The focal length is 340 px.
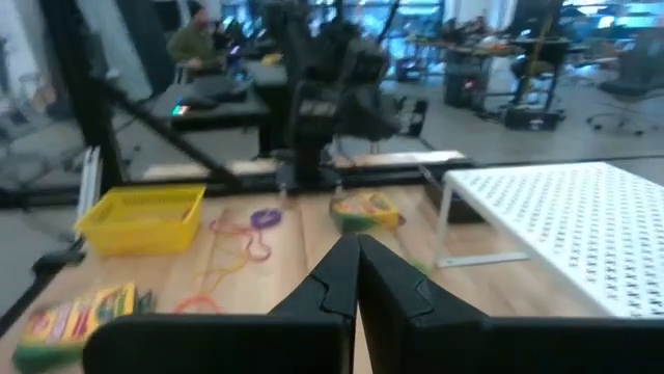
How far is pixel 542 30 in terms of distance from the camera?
3.663 m

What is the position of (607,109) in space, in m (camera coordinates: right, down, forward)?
(3.249, -0.925, 3.887)

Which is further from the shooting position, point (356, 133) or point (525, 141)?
point (525, 141)

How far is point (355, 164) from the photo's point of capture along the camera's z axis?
75.2 centimetres

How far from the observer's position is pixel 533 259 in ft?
0.886

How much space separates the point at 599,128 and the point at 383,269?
4.761 meters

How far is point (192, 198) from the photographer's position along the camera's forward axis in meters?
0.565

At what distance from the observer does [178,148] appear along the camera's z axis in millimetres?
600

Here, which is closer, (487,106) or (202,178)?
(202,178)

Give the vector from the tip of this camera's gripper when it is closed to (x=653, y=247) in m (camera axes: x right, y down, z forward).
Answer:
(0.249, 0.029, 0.158)

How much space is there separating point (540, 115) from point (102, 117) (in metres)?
4.250

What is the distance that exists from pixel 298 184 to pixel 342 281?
578 mm

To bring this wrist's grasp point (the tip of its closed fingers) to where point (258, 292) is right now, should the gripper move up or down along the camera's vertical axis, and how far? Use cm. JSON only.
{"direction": "down", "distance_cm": 10.9}

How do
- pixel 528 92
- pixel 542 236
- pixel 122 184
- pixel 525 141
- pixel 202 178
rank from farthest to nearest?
pixel 528 92, pixel 525 141, pixel 202 178, pixel 122 184, pixel 542 236

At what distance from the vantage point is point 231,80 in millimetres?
1270

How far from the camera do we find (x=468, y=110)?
4479 mm

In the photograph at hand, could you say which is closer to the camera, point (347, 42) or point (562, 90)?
point (347, 42)

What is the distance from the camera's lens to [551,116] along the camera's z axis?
369.4 centimetres

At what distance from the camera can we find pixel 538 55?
376.2 centimetres

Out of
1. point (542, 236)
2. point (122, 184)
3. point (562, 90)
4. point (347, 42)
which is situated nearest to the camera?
point (542, 236)

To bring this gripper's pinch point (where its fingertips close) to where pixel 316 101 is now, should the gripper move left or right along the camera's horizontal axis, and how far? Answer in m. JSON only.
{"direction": "left", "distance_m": 0.026}

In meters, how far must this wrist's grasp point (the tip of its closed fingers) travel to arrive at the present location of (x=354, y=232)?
0.429

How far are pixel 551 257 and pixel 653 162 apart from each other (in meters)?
3.941

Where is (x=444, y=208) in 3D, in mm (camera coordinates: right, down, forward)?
(145, 24, 422)

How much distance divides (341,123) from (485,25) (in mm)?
4695

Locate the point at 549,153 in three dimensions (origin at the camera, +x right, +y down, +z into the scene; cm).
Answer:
(206.6, -33.5, 313.0)

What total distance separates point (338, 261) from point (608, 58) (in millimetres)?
5227
